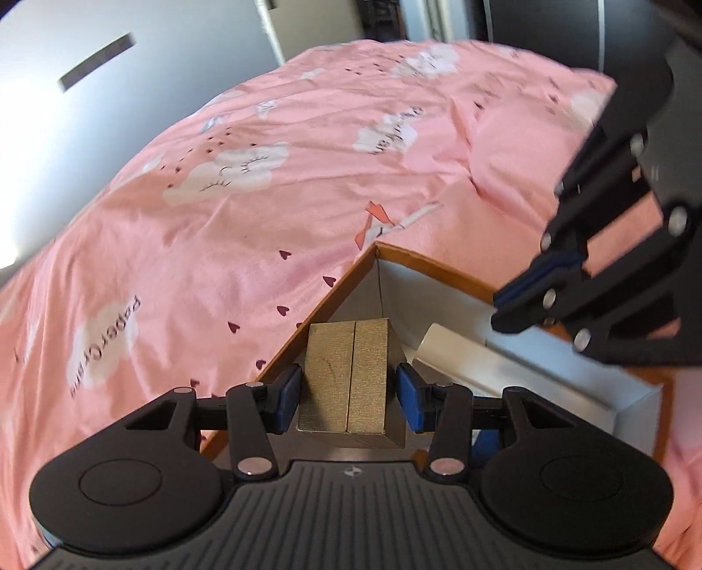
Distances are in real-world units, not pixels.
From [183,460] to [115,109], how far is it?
1836mm

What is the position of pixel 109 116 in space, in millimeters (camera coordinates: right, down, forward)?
(-1215, -883, 1114)

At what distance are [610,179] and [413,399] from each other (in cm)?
10.9

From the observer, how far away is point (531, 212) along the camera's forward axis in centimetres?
23.6

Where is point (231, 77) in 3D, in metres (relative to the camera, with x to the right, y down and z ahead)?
(-0.680, -1.208, 1.451)

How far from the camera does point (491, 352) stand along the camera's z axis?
0.198 metres

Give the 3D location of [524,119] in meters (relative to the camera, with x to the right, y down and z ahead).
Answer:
(0.197, -0.200, 0.299)

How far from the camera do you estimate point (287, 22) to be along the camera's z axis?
141.6 cm

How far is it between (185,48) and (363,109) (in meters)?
1.444

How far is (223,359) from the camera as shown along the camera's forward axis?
0.983 ft

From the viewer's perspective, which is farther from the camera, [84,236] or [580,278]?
[84,236]

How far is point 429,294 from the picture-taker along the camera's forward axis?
8.06 inches

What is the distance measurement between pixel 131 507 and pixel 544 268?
0.154 m

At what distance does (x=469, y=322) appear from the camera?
199mm

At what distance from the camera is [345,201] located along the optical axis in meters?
0.394

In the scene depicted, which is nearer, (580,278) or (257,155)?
(580,278)

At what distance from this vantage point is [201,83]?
1365 millimetres

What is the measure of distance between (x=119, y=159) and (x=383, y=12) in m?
3.840

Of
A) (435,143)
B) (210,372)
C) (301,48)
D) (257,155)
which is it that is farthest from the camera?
(301,48)

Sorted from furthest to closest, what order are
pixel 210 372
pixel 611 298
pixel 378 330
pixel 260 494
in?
1. pixel 210 372
2. pixel 378 330
3. pixel 611 298
4. pixel 260 494

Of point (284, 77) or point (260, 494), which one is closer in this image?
point (260, 494)

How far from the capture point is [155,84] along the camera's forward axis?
1202 mm

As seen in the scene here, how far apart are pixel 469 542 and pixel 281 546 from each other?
30mm
